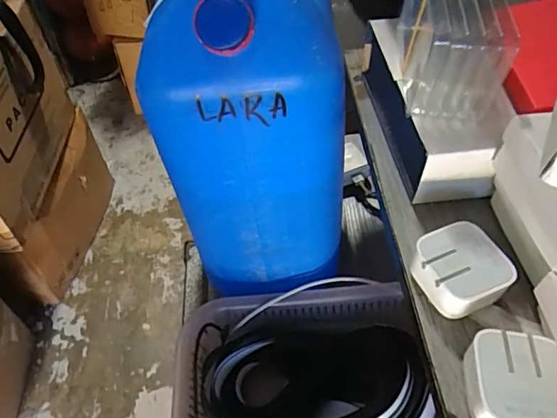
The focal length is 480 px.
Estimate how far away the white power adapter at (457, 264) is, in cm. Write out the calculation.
Opposite edges: (427, 233), (491, 305)
Real size ~ 5.8 cm
Size in pixels = sqrt((491 - 427)**2 + (305 - 233)**2) = 96 px
Depth = focal length * real size / size in pixels = 480 * 5.8 / 96 = 29.0 cm
